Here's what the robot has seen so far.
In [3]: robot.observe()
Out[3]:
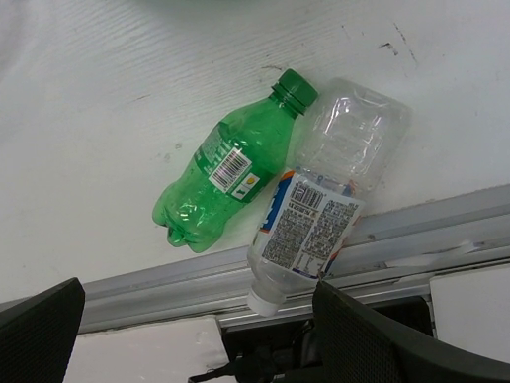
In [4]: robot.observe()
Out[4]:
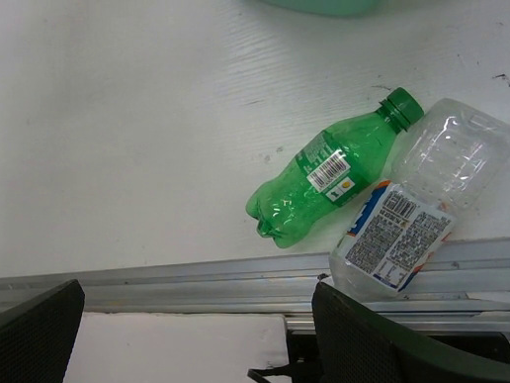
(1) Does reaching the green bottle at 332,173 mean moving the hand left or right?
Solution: right
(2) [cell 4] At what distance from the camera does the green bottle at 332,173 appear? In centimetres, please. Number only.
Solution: 30.4
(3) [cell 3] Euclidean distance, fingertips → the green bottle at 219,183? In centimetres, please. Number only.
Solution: 15.1
